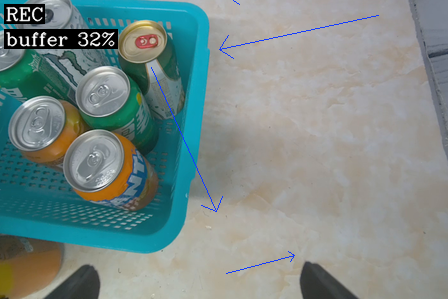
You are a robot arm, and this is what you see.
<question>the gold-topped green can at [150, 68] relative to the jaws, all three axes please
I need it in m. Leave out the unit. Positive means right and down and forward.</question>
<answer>-0.055, -0.054, 0.172</answer>
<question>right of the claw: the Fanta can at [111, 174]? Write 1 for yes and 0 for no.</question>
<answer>0</answer>
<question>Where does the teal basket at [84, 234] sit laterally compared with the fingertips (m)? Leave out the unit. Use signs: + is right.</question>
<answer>-0.099</answer>
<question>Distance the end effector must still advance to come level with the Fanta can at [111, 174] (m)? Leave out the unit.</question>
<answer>0.091</answer>
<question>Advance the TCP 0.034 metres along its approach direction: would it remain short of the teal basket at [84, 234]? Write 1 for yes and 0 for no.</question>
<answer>1</answer>
